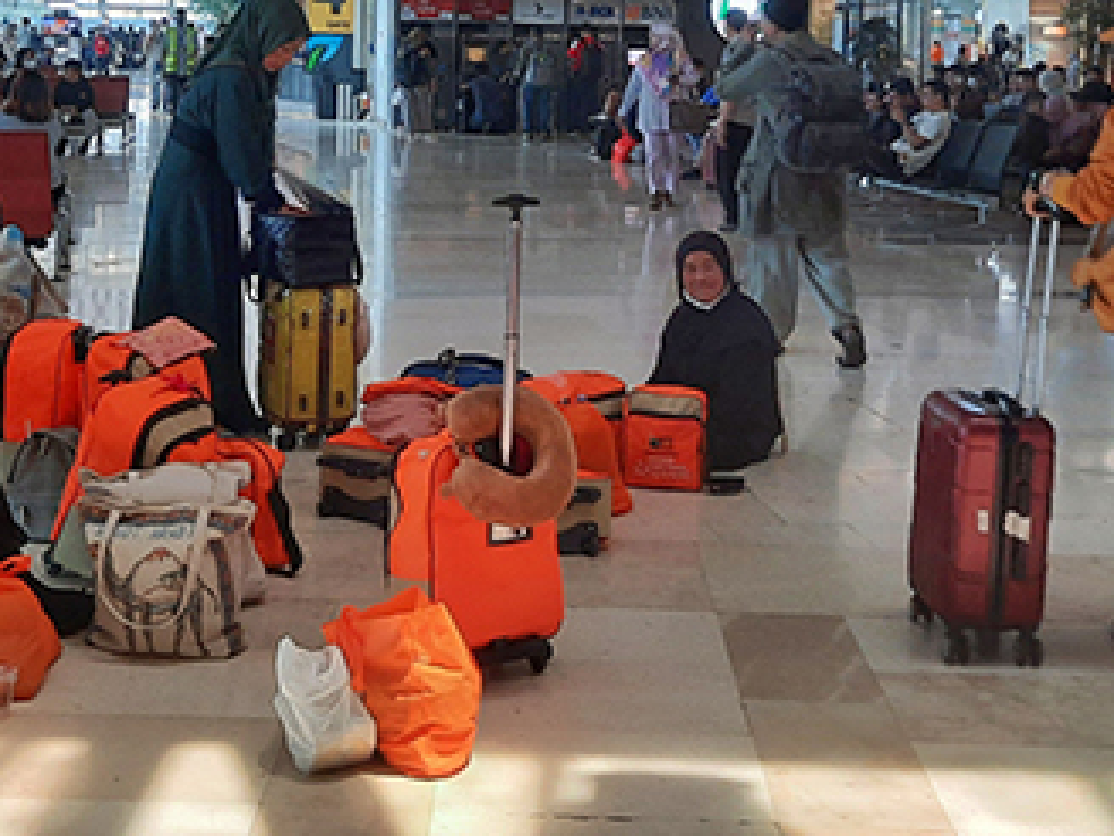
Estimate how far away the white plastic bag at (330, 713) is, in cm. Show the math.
Opposite edges: (288, 636), (327, 772)
Physical size ≈ 26.6 cm
Apparent size = sqrt((327 - 288)^2 + (772 - 636)^2) = 141 px
Focal length ≈ 1800 px
Distance = focal length * physical size / apparent size = 1800 * 26.6 / 141 = 339.6 cm
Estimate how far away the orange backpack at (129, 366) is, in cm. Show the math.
Opposite edges: (82, 374), (206, 360)
Physical size ≈ 33.3 cm
Apparent size = sqrt((206 - 82)^2 + (374 - 360)^2) = 125 px
Distance = focal length * physical size / apparent size = 1800 * 33.3 / 125 = 479.5 cm
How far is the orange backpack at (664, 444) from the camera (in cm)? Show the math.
Opposite edges: (664, 385), (664, 490)
Physical size ≈ 32.7 cm
Apparent size = 490 - 385 = 105 px
Distance = focal length * physical size / apparent size = 1800 * 32.7 / 105 = 560.6 cm
